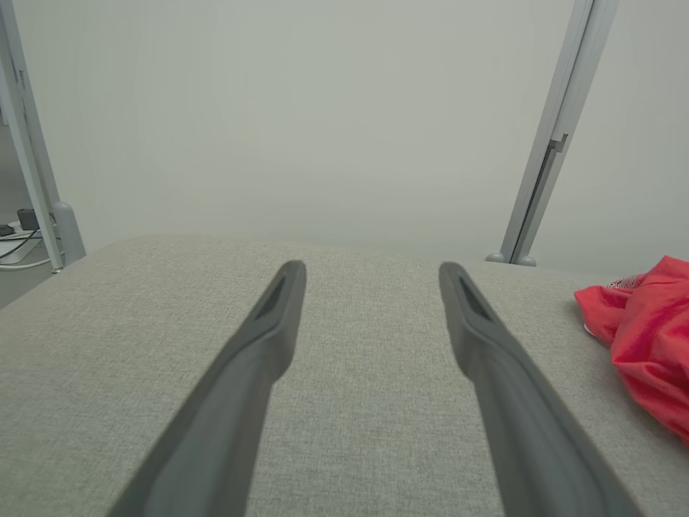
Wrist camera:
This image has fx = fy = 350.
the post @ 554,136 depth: 610mm
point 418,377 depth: 260mm
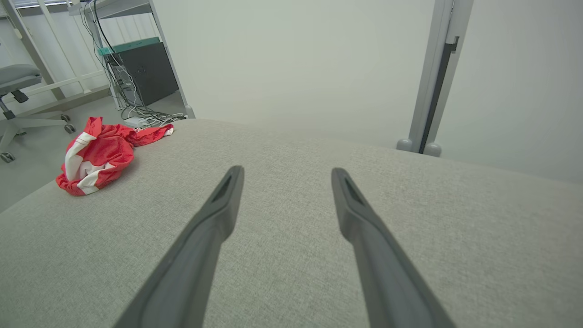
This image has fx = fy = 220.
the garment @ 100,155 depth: 345mm
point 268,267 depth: 207mm
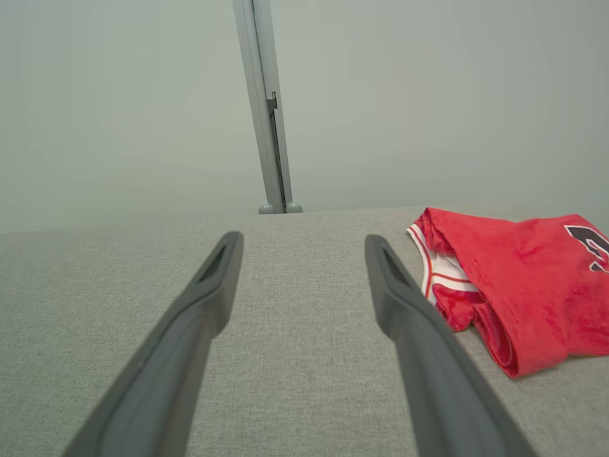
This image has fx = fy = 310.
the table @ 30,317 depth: 305mm
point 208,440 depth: 197mm
